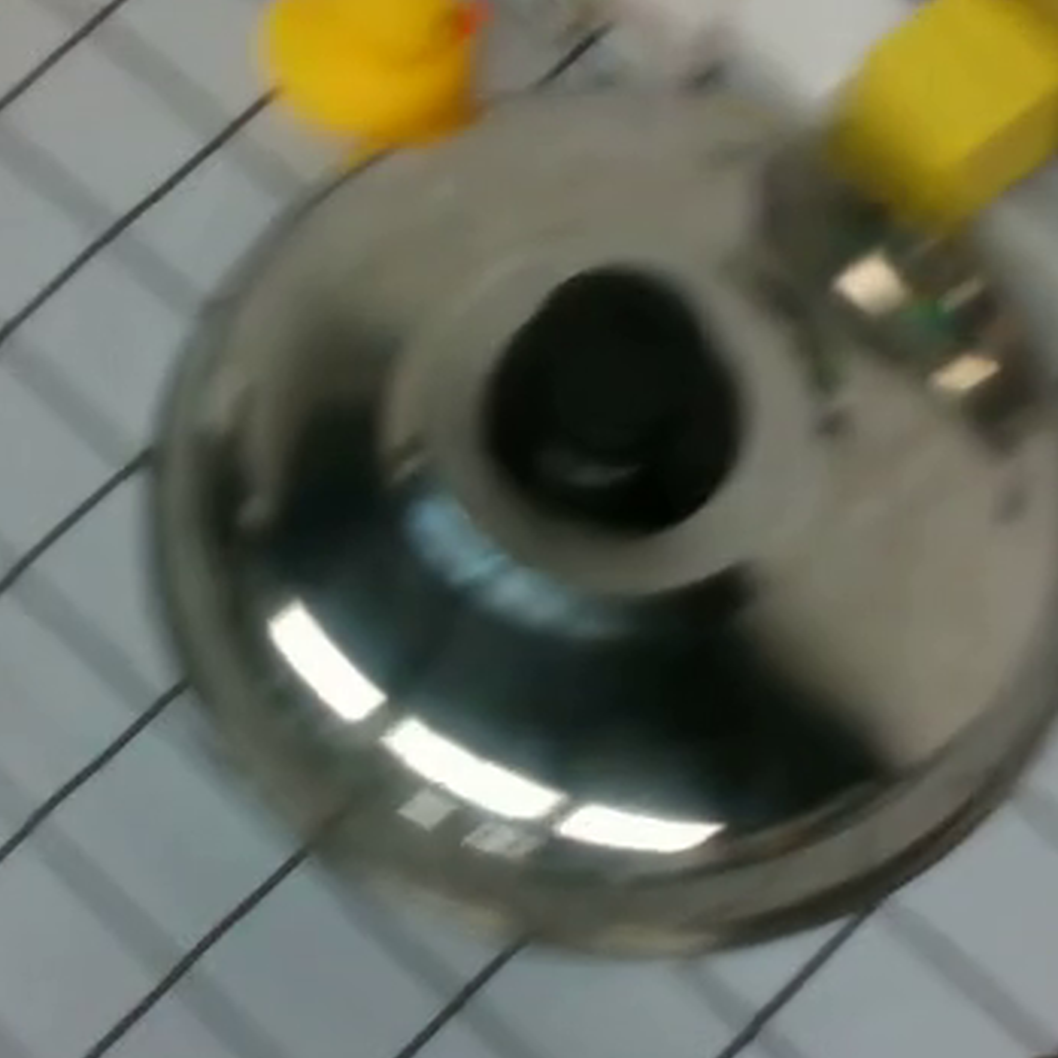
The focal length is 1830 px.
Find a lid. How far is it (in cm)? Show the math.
Location: (619, 559)
Endpoints: (210, 705), (1027, 357)
Size in pixels = √((1027 − 210)² + (705 − 357)²) = 888 px
Actual size ≈ 19.6 cm
Distance = focal length × actual size ÷ size in pixels = 1830 × 19.6 ÷ 888 = 40.4 cm
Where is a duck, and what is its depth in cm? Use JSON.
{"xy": [371, 43], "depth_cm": 44.1}
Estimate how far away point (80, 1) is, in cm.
47.5
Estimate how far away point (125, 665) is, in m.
0.431
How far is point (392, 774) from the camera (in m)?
0.396
